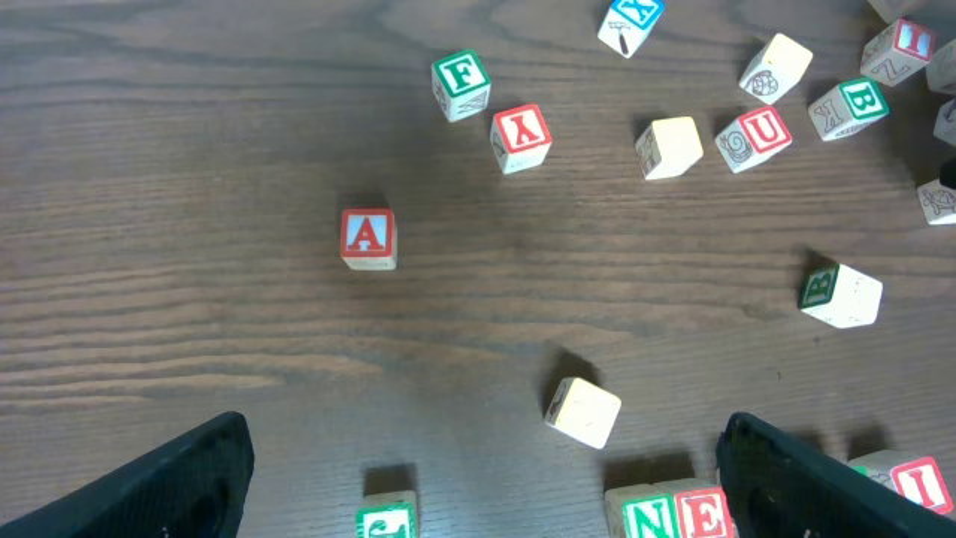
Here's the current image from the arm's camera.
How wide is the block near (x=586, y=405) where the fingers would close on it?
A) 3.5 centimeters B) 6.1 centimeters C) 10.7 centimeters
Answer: A
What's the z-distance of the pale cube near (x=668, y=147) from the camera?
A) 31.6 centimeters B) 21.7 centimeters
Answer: A
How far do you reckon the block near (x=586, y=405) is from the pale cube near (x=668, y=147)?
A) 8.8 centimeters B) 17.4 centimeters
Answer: B
